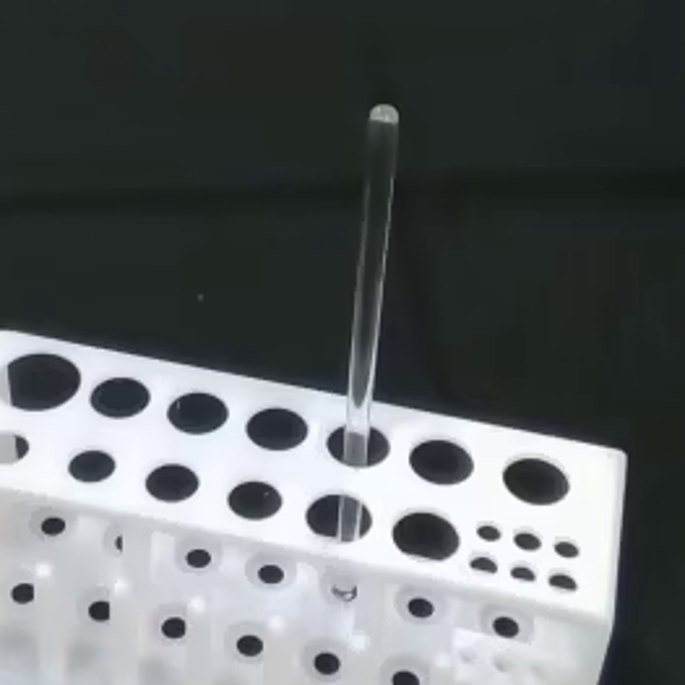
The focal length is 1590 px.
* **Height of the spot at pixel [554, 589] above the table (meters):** 0.090
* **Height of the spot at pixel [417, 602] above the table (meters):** 0.077
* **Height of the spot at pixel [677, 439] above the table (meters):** 0.000
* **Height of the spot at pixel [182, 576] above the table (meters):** 0.057
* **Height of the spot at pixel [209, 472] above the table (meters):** 0.089
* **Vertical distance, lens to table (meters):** 0.503
